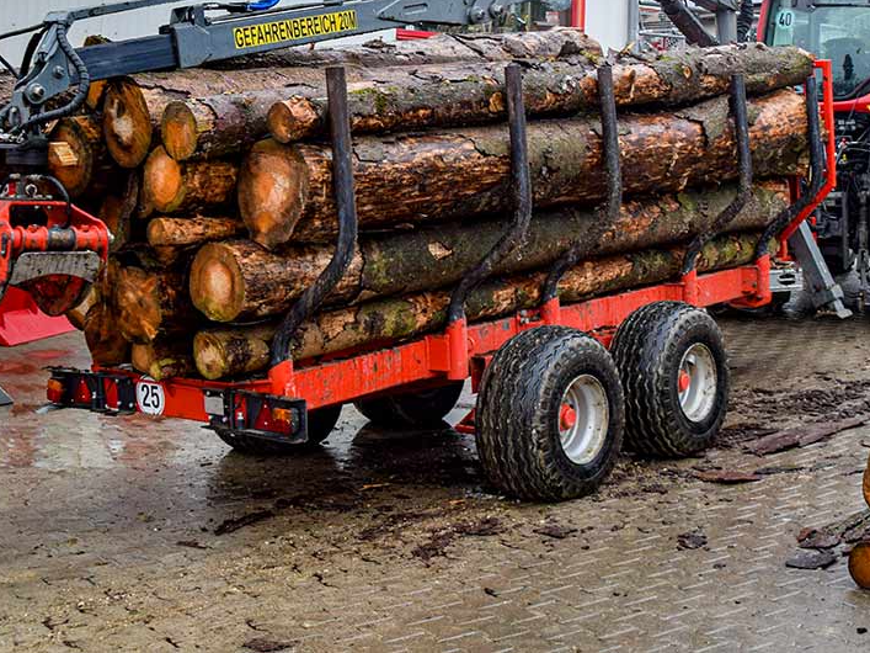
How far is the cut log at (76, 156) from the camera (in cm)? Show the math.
Edge pixels: (79, 114), (79, 198)
Actual size ≈ 35.2 cm
Apparent size = 198 − 114 = 84 px
Focal length ≈ 1300 px
Depth = focal length × actual size / apparent size = 1300 × 35.2 / 84 = 544.8 cm
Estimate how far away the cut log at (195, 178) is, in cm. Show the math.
Edge pixels: (141, 180), (236, 180)
Actual size ≈ 39.5 cm
Apparent size = 236 − 141 = 95 px
Depth = focal length × actual size / apparent size = 1300 × 39.5 / 95 = 540.5 cm
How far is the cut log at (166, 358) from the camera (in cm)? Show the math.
Edge pixels: (130, 362), (192, 355)
Actual size ≈ 27.1 cm
Apparent size = √((192 − 130)² + (362 − 355)²) = 62 px
Depth = focal length × actual size / apparent size = 1300 × 27.1 / 62 = 568.2 cm
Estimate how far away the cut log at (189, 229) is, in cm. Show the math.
Edge pixels: (146, 232), (243, 229)
Actual size ≈ 40.5 cm
Apparent size = √((243 − 146)² + (232 − 229)²) = 97 px
Depth = focal length × actual size / apparent size = 1300 × 40.5 / 97 = 542.8 cm
